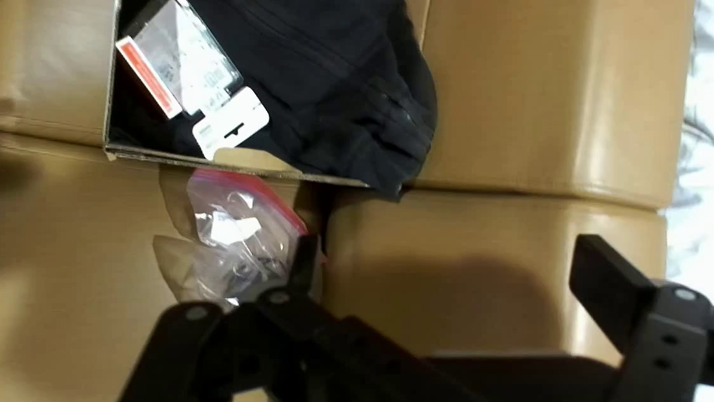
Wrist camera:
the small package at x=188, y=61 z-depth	53 cm
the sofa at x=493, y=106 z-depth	49 cm
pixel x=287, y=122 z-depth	54 cm
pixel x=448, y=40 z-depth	53 cm
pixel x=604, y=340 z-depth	41 cm
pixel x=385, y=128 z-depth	52 cm
